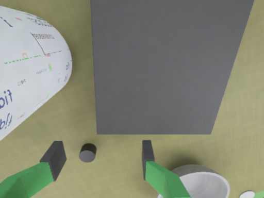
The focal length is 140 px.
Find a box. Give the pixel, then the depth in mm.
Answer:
(163, 62), 106 mm

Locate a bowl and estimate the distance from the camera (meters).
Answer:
[202, 182], 0.193 meters

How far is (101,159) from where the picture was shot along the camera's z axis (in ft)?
0.563

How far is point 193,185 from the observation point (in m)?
0.197

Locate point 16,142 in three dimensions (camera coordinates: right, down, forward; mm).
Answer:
(-124, 46, 154)

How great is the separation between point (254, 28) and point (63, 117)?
0.196 meters

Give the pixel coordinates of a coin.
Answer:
(247, 194)

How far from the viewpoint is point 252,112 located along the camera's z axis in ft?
0.528

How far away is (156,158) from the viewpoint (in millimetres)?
177

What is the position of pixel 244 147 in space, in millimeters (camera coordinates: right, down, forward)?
(142, 61, 181)

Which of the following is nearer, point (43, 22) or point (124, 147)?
point (43, 22)

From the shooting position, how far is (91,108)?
0.474 ft

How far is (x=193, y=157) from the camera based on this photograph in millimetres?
181

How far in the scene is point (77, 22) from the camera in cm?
11.4

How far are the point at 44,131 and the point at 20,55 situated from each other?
11.4cm

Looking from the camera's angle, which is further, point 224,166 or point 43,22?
point 224,166

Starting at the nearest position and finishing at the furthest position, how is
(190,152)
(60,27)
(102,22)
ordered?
1. (102,22)
2. (60,27)
3. (190,152)

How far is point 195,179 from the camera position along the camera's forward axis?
0.192 metres

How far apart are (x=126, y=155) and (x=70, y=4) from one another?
0.521 feet

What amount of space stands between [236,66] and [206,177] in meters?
0.144

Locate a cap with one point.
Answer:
[87,152]
